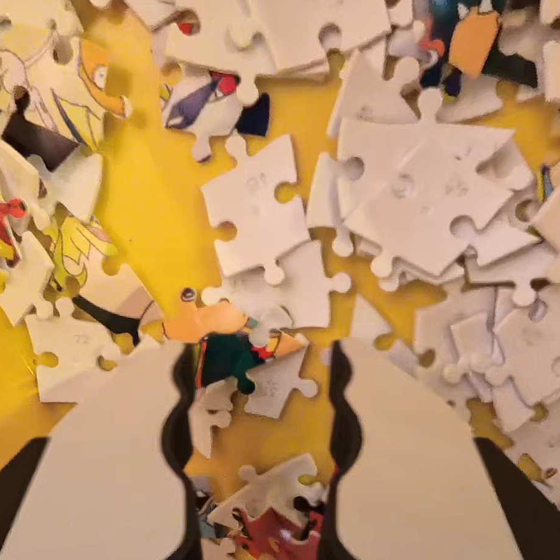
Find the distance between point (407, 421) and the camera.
9.3 cm
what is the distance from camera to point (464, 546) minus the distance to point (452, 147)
-6.5 cm
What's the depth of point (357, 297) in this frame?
14.3 cm
